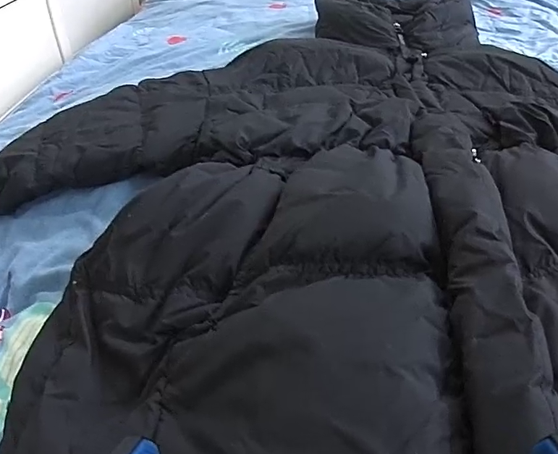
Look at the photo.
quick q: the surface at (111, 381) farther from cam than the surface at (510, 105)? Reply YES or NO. NO.
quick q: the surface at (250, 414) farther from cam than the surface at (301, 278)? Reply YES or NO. NO.
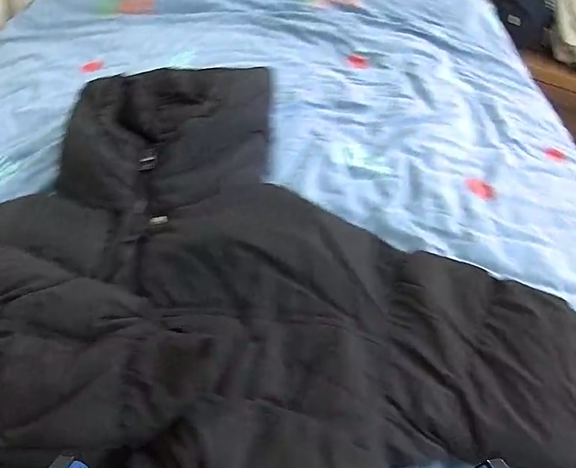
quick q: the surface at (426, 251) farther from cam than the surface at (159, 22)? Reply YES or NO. NO.
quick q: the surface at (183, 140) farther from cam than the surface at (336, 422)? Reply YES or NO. YES.
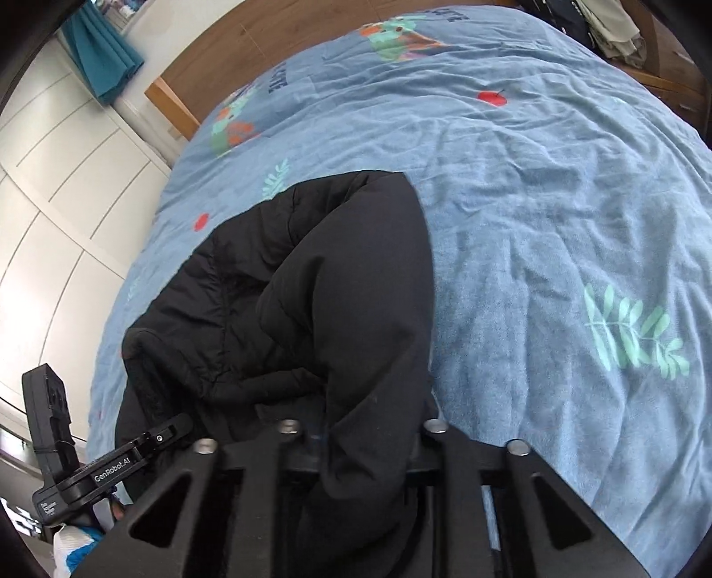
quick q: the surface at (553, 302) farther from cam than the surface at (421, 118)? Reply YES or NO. NO.
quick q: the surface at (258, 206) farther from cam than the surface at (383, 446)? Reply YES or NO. YES.
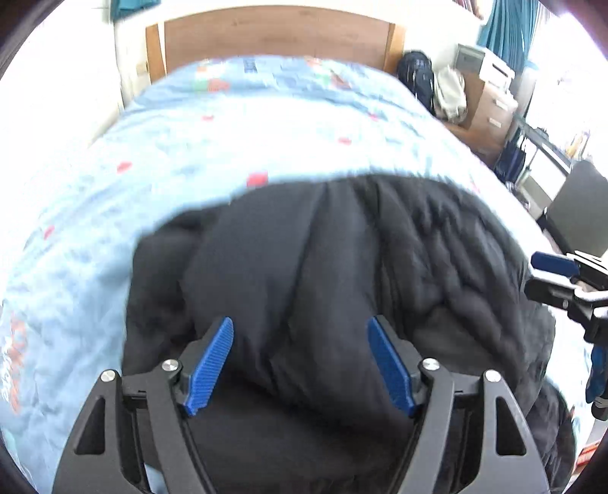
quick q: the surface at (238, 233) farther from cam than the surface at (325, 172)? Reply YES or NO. NO.
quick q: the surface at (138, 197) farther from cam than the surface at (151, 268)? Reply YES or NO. YES.
